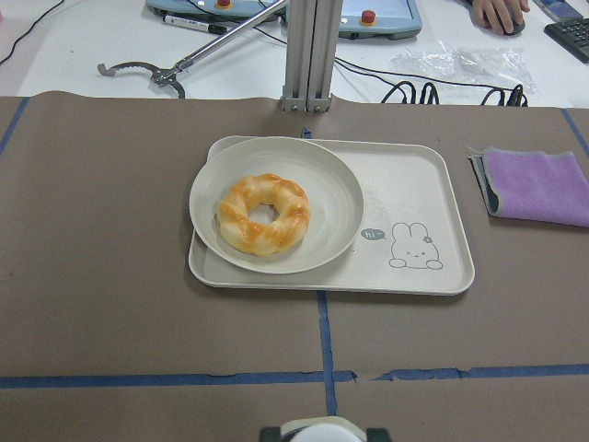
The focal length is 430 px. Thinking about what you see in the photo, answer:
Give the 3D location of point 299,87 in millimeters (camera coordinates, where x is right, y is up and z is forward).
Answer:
(6, 185, 582)

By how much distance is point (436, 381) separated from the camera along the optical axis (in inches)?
15.71

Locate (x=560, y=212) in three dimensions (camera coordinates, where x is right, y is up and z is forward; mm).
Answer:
(317, 13, 510)

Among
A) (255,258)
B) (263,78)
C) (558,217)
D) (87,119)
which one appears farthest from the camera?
(263,78)

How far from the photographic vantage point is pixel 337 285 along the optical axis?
44.3cm

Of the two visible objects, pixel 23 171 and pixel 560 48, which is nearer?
pixel 23 171

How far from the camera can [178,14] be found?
36.28 inches

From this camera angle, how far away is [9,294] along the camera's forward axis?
1.396 ft

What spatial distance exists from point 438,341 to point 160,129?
1.429 ft

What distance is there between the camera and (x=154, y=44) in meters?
0.88

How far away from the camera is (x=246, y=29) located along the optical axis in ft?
2.84

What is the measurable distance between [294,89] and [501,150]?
0.964 ft

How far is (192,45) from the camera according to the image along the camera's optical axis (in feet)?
2.90

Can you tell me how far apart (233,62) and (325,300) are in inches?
23.51

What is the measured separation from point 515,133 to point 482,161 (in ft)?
0.31

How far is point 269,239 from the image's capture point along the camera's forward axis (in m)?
0.45

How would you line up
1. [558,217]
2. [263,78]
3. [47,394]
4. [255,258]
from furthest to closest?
[263,78] → [558,217] → [255,258] → [47,394]

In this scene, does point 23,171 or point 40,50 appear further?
point 40,50

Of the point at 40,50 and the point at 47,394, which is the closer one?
the point at 47,394

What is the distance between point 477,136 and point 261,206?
1.106 ft

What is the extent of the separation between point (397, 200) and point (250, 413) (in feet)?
0.98

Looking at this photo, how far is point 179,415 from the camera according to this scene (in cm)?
36.8

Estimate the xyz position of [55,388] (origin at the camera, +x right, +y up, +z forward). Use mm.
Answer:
(-211, -145, 375)
